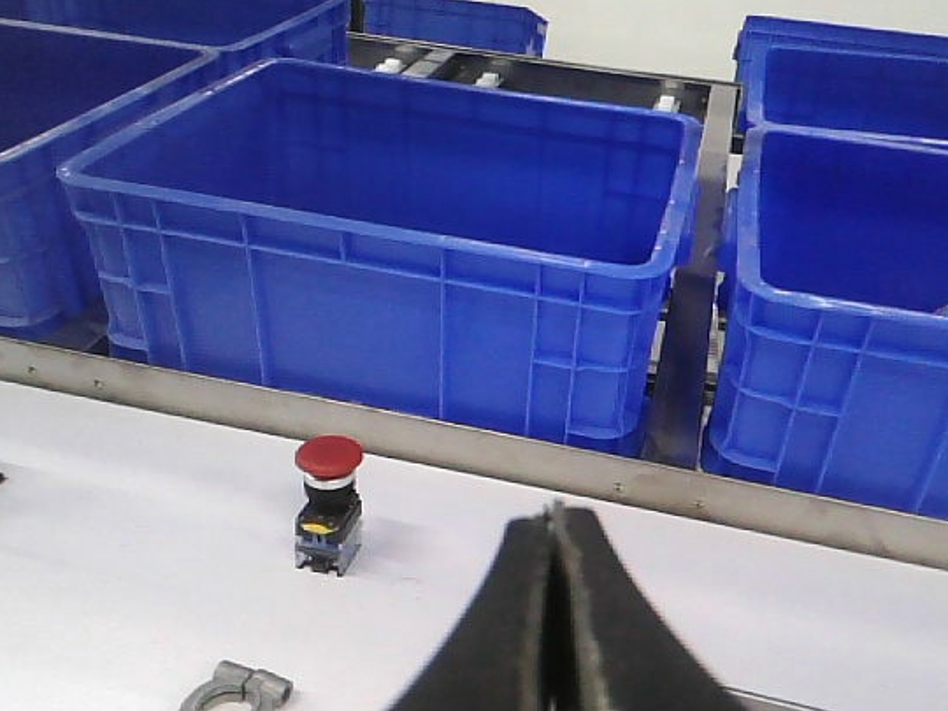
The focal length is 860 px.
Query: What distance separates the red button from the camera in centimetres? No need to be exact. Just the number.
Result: 50
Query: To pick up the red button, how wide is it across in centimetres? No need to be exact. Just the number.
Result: 4
